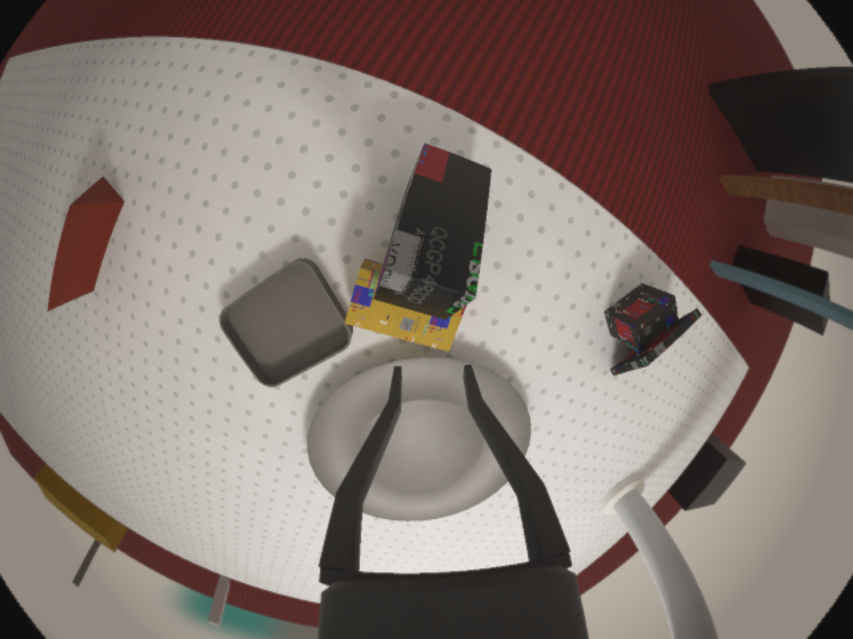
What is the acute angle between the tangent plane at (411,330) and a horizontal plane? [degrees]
0
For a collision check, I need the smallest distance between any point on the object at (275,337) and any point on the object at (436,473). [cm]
2.5
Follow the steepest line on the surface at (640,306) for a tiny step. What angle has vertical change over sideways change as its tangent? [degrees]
90
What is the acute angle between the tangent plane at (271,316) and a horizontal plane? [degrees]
0
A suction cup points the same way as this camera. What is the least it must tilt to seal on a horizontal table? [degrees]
21
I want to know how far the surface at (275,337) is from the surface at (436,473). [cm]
22.5
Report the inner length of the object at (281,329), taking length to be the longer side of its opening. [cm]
9.6
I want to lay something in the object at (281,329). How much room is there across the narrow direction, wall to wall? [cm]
7.8
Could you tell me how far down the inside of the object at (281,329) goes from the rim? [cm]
1.4
